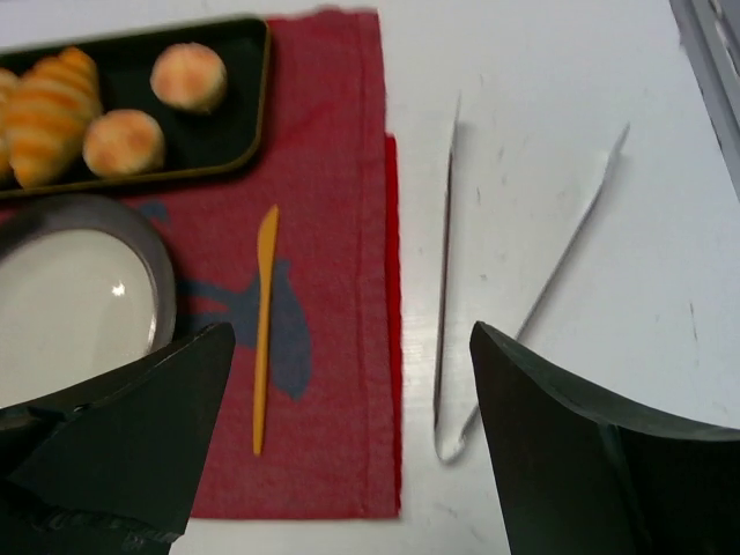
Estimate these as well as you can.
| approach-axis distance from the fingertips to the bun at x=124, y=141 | 0.239 m |
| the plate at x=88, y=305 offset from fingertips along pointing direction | 0.129 m |
